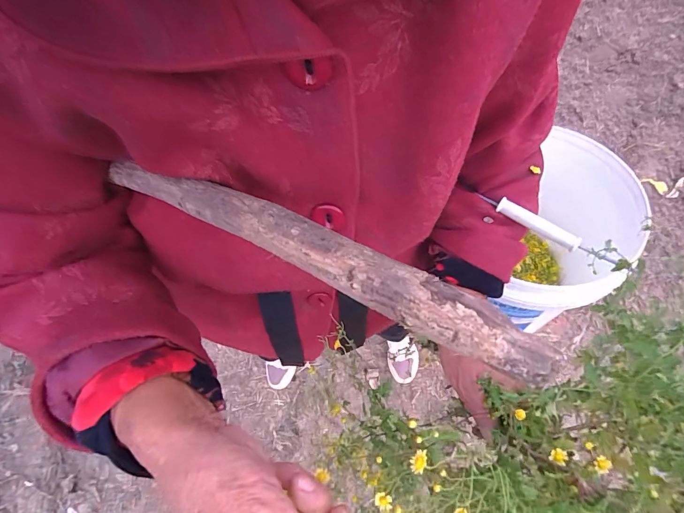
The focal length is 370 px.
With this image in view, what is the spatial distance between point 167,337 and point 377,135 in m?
0.191

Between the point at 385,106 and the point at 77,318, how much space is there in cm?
24.1

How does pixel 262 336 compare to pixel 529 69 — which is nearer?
pixel 529 69

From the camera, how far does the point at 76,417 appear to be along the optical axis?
0.703ft

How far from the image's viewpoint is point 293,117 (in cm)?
20.9

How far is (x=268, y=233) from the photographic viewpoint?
7.44 inches

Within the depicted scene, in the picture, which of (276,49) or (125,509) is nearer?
(276,49)

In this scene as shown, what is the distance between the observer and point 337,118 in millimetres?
206

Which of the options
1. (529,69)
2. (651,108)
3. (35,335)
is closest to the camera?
(35,335)

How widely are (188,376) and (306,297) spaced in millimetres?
157

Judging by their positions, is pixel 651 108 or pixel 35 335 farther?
pixel 651 108

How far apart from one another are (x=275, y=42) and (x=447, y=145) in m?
0.112

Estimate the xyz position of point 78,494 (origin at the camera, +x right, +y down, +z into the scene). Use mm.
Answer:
(-874, 787, 1236)

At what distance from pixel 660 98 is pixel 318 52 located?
219.7 centimetres

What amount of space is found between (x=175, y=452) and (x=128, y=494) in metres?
1.371

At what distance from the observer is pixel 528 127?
34.5cm

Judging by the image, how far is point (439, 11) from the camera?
186 mm

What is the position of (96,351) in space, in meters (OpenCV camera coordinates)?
(-0.149, 0.058, 0.226)

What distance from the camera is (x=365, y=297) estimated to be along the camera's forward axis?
0.541 feet

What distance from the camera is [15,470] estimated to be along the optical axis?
1.285 metres

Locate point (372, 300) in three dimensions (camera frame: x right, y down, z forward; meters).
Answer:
(0.013, 0.019, 0.163)

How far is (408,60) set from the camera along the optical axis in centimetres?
20.7

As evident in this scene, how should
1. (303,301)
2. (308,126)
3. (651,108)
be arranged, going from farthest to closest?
(651,108) > (303,301) > (308,126)
